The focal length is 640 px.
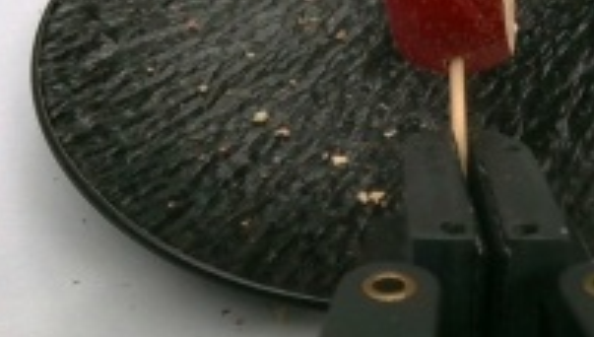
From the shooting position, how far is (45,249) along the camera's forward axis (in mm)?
187

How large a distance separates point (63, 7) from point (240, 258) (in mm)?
111

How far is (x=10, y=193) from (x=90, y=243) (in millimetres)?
30

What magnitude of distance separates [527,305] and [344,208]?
0.109 meters

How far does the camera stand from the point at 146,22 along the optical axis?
22.7 cm

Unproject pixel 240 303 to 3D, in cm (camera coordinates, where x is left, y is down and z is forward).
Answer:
(1.4, 3.6, 17.7)

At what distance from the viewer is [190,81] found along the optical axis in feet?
0.701

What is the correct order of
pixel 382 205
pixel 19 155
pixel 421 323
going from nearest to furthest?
pixel 421 323 < pixel 382 205 < pixel 19 155

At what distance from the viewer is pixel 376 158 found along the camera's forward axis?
0.651ft

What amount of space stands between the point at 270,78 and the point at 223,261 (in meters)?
0.081

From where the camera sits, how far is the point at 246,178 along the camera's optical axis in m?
0.188

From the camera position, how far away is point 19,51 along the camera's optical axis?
0.237 metres

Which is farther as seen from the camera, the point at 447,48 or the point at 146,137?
the point at 146,137

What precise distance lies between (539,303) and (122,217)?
116 millimetres

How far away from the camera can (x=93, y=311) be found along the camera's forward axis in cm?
17.5

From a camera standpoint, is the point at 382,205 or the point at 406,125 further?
the point at 406,125

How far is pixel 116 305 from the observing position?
0.579 ft

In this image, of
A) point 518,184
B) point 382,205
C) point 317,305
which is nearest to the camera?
point 518,184

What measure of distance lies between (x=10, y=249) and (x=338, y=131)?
3.84 inches

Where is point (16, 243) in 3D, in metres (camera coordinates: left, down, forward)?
(0.075, 0.020, 0.188)

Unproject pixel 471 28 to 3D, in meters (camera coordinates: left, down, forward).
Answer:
(-0.027, -0.021, 0.094)

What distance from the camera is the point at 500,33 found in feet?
0.312
